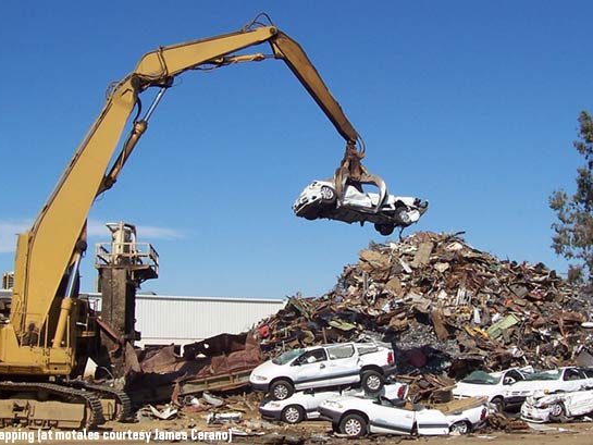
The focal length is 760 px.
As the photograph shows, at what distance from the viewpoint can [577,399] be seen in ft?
65.3

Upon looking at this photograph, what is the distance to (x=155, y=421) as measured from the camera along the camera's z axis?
2018cm

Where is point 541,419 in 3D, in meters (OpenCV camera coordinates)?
(6.41, 5.16, 19.72)

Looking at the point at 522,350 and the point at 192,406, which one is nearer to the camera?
the point at 192,406

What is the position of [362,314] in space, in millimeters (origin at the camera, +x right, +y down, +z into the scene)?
(2439, 3397, 27812)

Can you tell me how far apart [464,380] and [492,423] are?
3429 millimetres

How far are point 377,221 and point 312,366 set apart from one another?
4460 millimetres

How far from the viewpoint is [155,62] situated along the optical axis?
19.6 meters

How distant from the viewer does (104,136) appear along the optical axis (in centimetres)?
1895

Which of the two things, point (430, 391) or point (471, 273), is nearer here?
point (430, 391)

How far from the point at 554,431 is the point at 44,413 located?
12.2 metres

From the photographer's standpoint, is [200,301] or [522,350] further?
[200,301]

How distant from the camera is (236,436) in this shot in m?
17.3

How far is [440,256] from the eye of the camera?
32.3 meters

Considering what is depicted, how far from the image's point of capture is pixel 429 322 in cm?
2704

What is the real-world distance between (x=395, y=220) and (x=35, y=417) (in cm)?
991

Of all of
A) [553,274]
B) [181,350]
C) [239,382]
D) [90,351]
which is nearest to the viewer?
[90,351]

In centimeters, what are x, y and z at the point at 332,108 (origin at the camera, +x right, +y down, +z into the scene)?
(99, -313, 2078)

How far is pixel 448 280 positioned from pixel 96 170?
16.6 meters

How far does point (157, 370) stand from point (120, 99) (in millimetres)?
9160

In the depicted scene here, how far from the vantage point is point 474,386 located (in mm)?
21781

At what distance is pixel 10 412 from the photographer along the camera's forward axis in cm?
1764

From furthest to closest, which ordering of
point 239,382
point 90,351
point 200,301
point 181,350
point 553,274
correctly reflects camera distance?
point 200,301
point 553,274
point 181,350
point 239,382
point 90,351
